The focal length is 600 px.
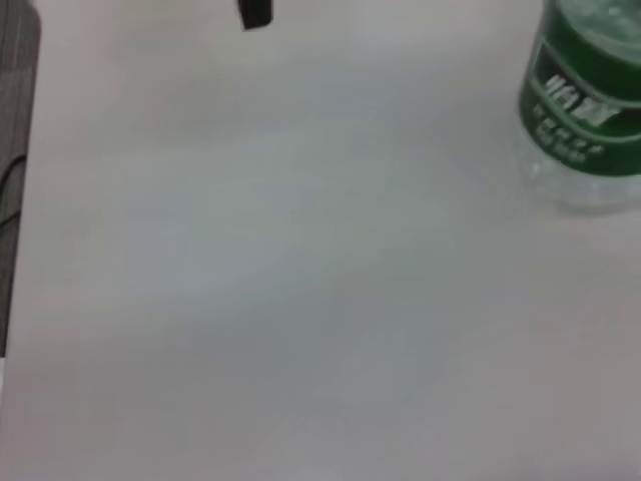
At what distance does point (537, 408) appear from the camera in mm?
200

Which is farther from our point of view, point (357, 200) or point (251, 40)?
point (251, 40)

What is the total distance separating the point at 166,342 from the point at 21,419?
56mm

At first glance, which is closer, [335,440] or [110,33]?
[335,440]

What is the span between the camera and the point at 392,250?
8.99 inches

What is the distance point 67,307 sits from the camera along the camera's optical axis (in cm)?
23.1

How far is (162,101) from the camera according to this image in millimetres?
269

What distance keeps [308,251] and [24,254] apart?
114 mm

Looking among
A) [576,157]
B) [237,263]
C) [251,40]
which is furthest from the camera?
[251,40]

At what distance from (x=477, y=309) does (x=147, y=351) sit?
119mm

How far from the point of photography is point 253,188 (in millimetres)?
245

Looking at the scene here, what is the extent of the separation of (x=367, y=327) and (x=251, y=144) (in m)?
0.093

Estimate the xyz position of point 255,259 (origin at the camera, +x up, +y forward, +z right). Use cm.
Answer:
(-0.7, 23.2, -2.7)

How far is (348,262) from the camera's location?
0.748ft

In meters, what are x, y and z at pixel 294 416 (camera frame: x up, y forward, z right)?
(-0.059, 0.206, -0.011)

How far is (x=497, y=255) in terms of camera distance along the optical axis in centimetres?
22.3

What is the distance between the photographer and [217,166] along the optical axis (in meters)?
0.251

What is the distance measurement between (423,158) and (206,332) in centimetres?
10.8

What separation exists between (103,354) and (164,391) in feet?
0.092

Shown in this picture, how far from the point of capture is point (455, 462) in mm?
195

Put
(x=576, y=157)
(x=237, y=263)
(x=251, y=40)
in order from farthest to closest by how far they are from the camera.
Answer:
1. (x=251, y=40)
2. (x=237, y=263)
3. (x=576, y=157)

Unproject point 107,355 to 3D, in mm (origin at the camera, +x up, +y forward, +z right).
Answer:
(-41, 222, -80)

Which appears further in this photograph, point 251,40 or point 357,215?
point 251,40
